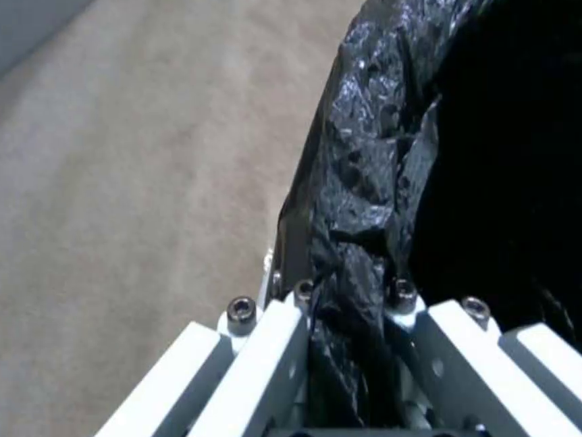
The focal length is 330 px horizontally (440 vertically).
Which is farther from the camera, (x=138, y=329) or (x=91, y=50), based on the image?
(x=91, y=50)

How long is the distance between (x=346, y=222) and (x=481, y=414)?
52 mm

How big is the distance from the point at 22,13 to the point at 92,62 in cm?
11.3

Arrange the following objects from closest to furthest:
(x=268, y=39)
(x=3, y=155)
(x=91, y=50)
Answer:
(x=3, y=155) → (x=91, y=50) → (x=268, y=39)

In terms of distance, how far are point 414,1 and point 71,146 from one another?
0.597 m

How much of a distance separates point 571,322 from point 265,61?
695mm

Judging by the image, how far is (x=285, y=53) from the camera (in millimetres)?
795

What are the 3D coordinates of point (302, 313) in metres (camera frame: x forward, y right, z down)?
(0.091, 0.003, 0.019)

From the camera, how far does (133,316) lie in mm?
455

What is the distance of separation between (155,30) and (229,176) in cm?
35.3

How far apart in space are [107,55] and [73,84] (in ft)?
0.279

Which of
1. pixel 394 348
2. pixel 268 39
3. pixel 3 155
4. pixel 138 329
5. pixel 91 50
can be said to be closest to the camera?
pixel 394 348

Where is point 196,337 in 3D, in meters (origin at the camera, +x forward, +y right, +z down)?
(0.084, -0.023, 0.022)

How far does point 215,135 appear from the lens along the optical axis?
63.2 cm

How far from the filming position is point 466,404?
2.83 inches

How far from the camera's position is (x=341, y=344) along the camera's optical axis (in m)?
0.095

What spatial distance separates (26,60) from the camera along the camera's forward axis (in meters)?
0.624

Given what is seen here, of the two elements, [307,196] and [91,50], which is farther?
[91,50]

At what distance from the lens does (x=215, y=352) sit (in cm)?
8.1

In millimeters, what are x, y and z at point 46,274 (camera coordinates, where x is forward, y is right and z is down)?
(458, -329, 57)

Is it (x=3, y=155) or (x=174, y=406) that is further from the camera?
(x=3, y=155)

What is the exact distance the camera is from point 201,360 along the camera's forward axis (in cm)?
7.8

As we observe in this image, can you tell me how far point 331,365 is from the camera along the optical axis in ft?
0.302
